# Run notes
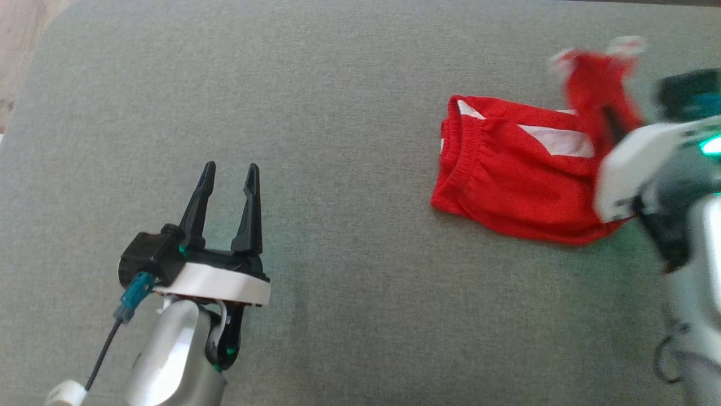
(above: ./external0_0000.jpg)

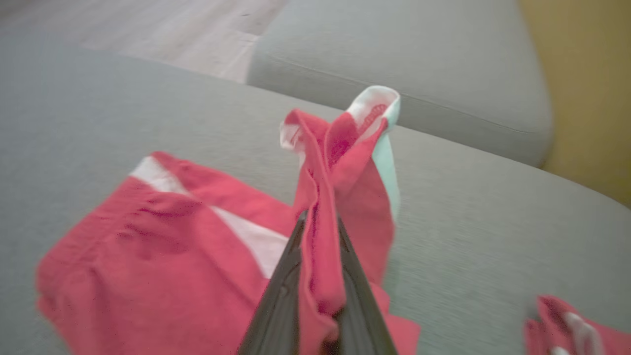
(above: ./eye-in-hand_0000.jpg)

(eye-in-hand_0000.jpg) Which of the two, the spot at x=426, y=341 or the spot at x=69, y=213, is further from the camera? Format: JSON {"value": "spot at x=69, y=213"}
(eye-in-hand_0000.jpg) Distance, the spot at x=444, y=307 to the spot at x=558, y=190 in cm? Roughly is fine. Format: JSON {"value_cm": 22}
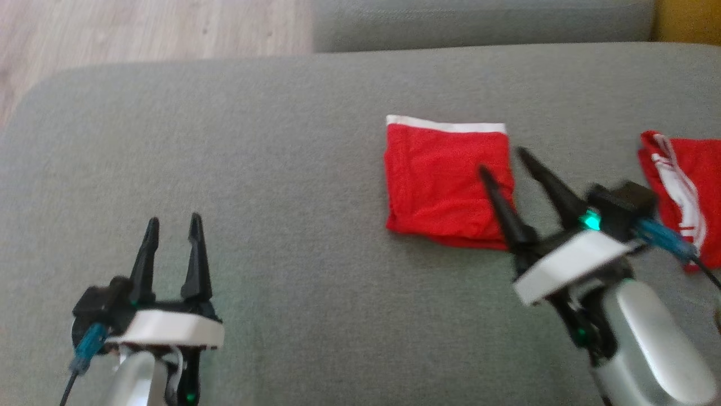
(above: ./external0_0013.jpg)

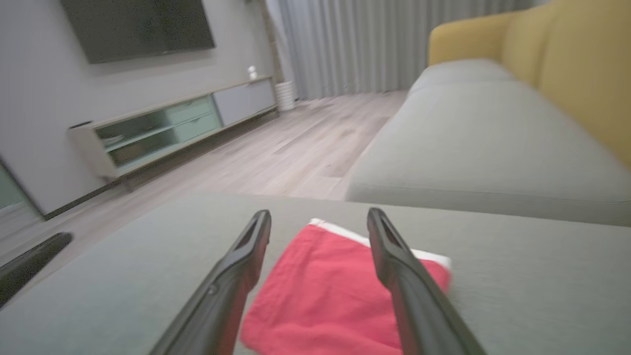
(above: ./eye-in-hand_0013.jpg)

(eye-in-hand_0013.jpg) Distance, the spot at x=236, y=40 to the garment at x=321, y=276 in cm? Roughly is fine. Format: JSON {"value_cm": 328}
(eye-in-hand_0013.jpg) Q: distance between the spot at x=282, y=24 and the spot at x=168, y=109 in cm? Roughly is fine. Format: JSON {"value_cm": 243}
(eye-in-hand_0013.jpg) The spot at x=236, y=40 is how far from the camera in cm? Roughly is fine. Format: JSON {"value_cm": 275}
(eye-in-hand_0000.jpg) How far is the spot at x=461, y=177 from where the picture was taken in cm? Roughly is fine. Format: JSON {"value_cm": 26}
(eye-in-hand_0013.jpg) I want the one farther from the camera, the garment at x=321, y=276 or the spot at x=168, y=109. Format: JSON {"value": "spot at x=168, y=109"}
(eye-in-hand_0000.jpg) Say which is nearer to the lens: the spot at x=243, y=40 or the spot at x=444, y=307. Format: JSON {"value": "spot at x=444, y=307"}
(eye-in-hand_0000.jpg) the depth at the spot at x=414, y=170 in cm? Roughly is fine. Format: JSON {"value_cm": 26}
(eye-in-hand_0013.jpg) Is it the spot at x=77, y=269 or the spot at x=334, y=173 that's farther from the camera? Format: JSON {"value": "spot at x=334, y=173"}
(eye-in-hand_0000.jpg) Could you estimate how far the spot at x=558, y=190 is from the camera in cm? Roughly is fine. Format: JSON {"value_cm": 27}
